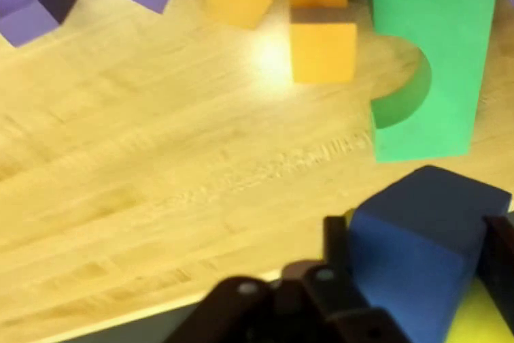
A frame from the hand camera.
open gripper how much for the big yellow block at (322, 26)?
0.036 meters.
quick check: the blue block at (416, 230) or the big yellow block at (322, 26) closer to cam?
The blue block.
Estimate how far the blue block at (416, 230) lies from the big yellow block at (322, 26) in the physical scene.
0.156 meters.
